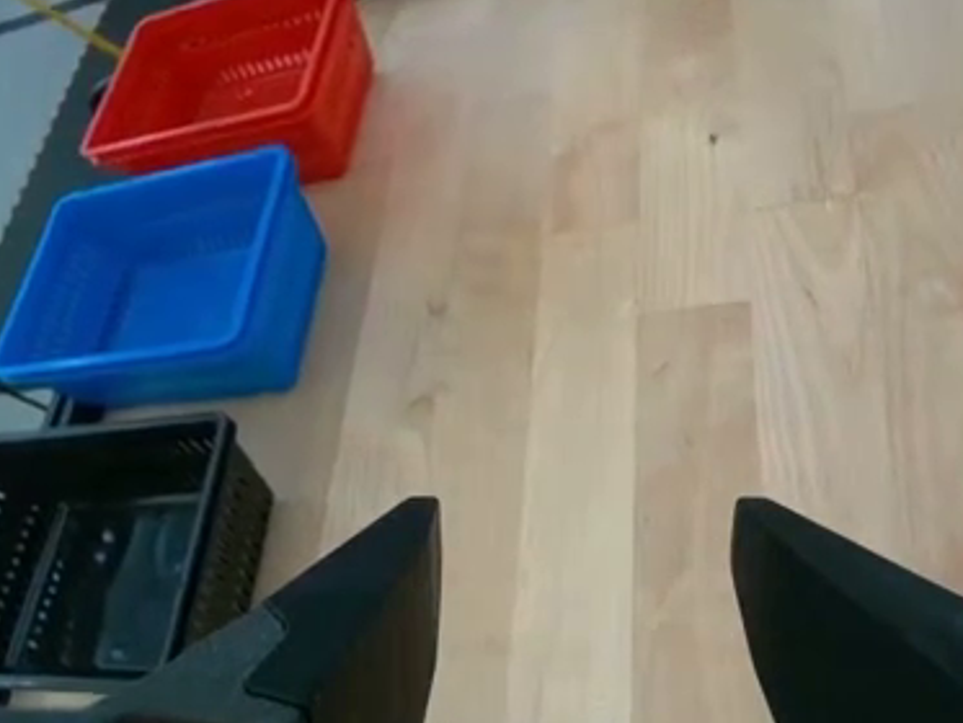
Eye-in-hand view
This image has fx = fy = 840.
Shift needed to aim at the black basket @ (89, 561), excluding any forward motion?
216 mm to the left / 155 mm down
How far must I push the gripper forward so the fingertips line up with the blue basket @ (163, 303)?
360 mm
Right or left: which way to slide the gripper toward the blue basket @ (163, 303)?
left
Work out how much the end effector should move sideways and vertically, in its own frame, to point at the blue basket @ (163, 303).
207 mm to the left / 53 mm down
